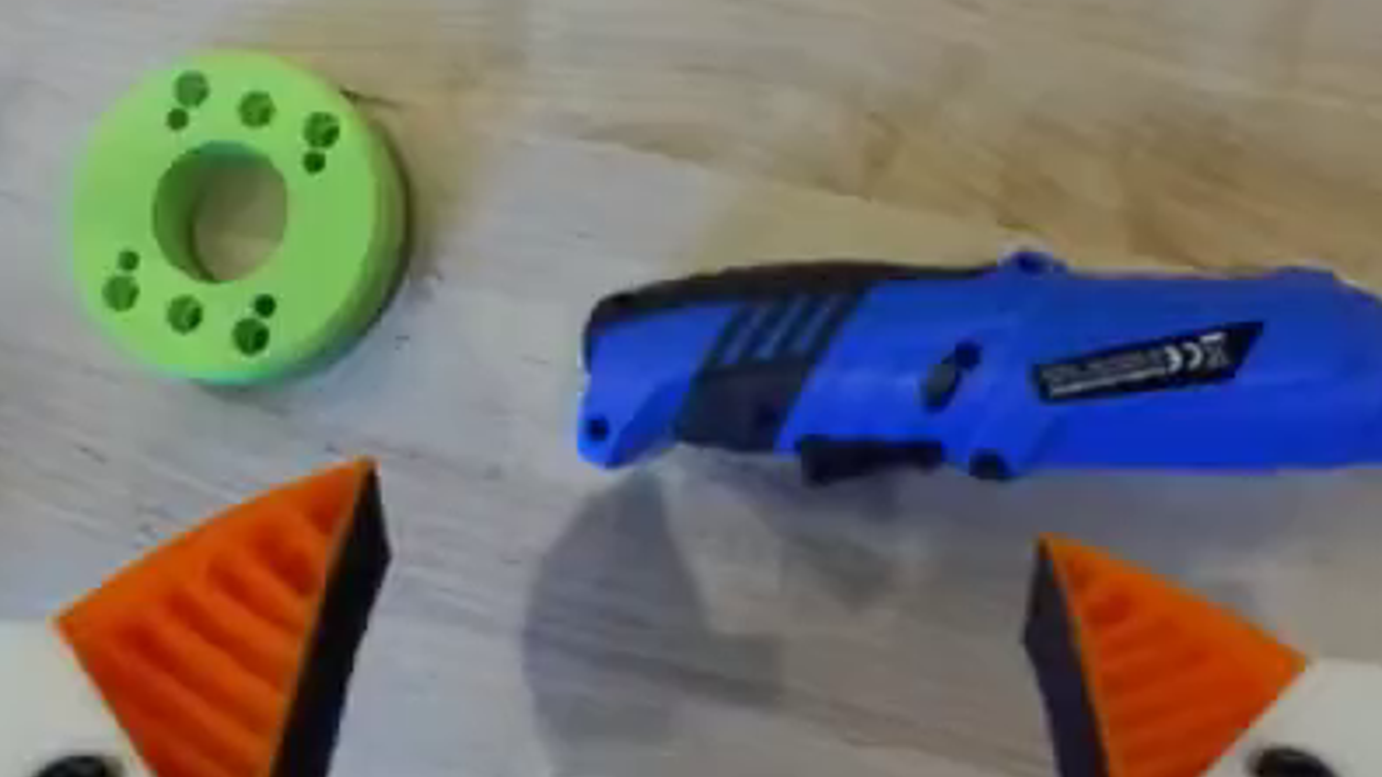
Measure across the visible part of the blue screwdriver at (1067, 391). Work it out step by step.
Physical size: about 4.7 cm
Edge pixels: (1066, 266), (1069, 466)
Size in the image = sqrt((1069 - 1066)^2 + (466 - 266)^2) = 200 px
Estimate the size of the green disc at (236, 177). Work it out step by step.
Physical size: about 8.8 cm
Edge pixels: (236, 54), (236, 383)
Size in the image = 383 - 54 = 329 px
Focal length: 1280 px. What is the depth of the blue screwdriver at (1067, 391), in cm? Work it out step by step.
Distance = focal length * physical size / size in the image = 1280 * 4.7 / 200 = 30.1 cm
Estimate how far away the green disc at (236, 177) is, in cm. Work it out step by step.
Distance = focal length * physical size / size in the image = 1280 * 8.8 / 329 = 34.2 cm
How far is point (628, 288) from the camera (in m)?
0.344
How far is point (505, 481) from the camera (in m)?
0.344
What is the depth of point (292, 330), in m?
0.334
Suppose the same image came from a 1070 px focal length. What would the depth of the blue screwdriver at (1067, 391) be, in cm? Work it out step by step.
Distance = focal length * physical size / size in the image = 1070 * 4.7 / 200 = 25.1 cm
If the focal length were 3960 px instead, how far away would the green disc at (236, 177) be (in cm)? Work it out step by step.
Distance = focal length * physical size / size in the image = 3960 * 8.8 / 329 = 105.9 cm
